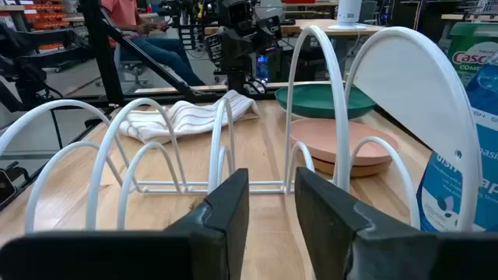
Q: To get the white plate at (417,117) straight ahead of the gripper, up or down in its camera view?
Options: down | up
A: up
Q: In the left-right direction, how far is the white plate at (417,117) from the fingers?
Options: right 3.8 inches | left 3.8 inches
A: right 3.8 inches
Q: How far into the scene is the white plate at (417,117), counting from the camera?
Options: 2.0 inches | 11.0 inches | 6.3 inches | 3.6 inches
A: 6.3 inches
